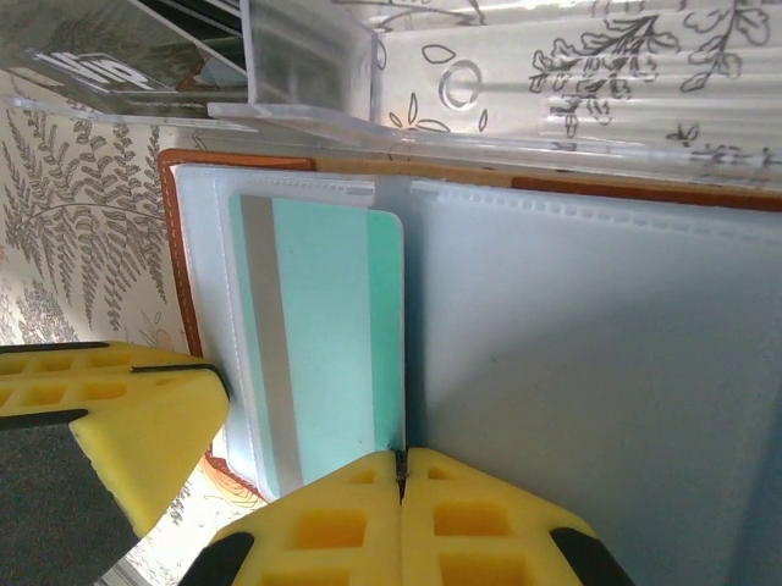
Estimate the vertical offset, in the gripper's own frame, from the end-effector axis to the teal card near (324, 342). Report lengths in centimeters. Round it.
up: 2 cm
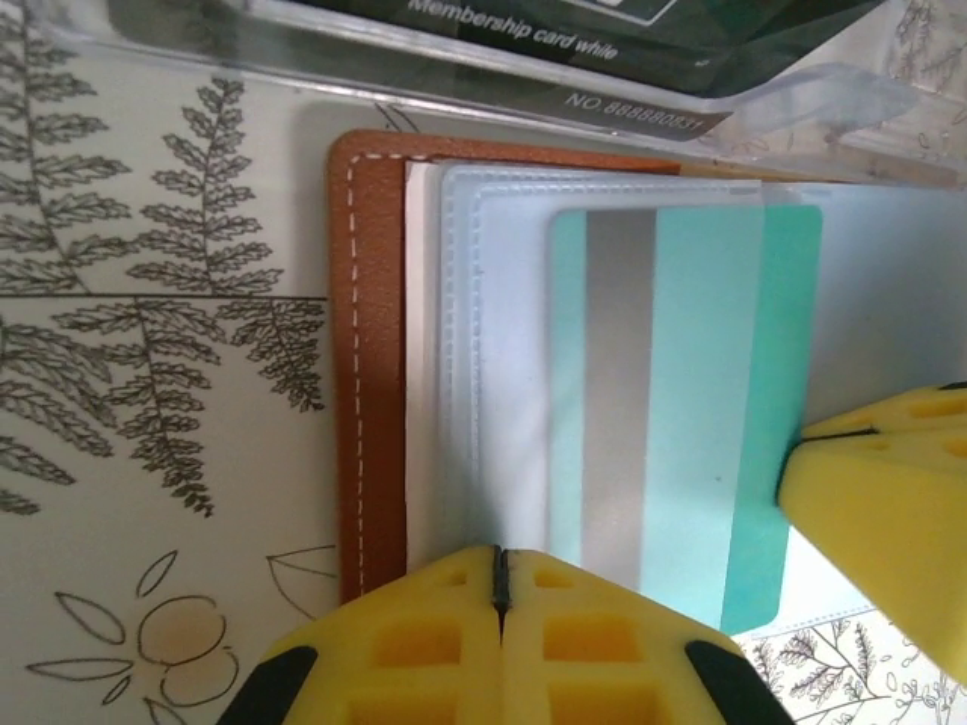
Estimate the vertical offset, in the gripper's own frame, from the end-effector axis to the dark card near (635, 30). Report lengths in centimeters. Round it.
up: 8 cm
